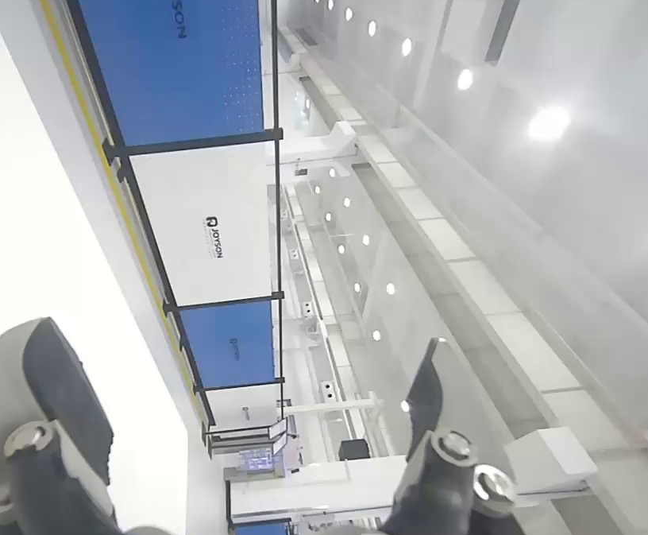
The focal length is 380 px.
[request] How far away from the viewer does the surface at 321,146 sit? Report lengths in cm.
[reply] 825.4 centimetres
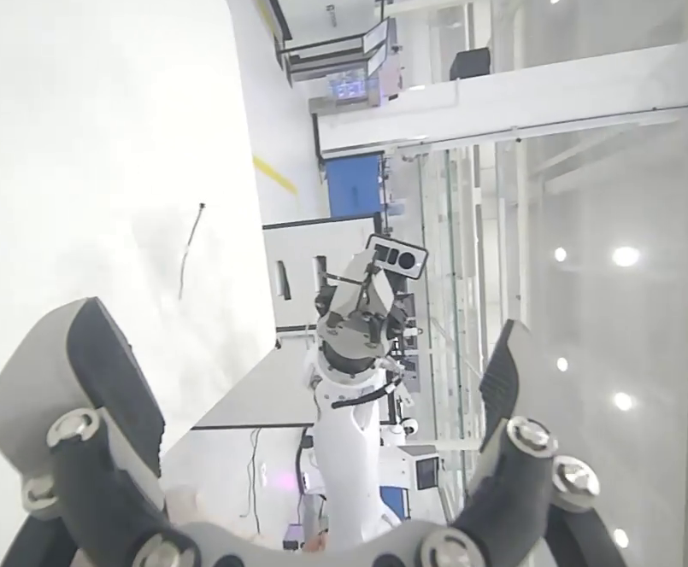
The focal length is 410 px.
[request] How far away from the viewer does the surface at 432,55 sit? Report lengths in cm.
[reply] 474.7 centimetres
